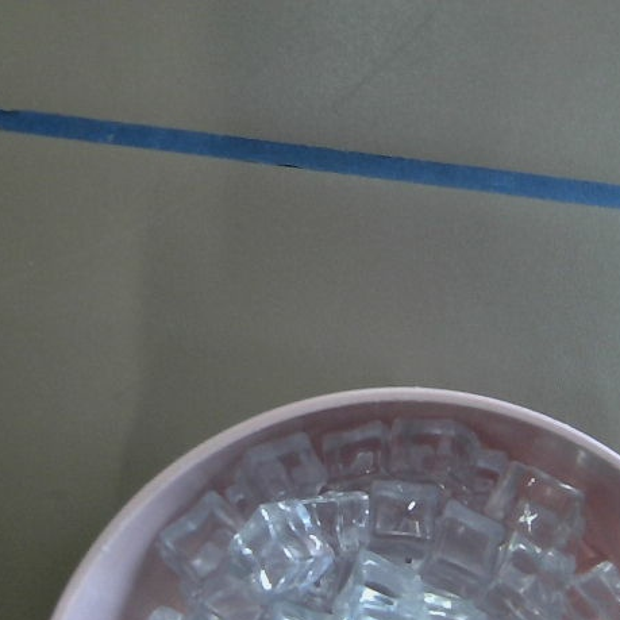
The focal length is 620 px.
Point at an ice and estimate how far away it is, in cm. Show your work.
Location: (458, 566)
Edge pixels: (449, 591), (477, 513)
Span in pixels = √((477 − 449)² + (591 − 513)²) = 83 px
True span ≈ 2.7 cm
Distance from the camera = focal length × true span / span in pixels = 620 × 2.7 / 83 = 20.2 cm
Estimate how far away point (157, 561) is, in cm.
21.5
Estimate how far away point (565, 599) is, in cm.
20.8
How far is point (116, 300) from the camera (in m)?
0.267
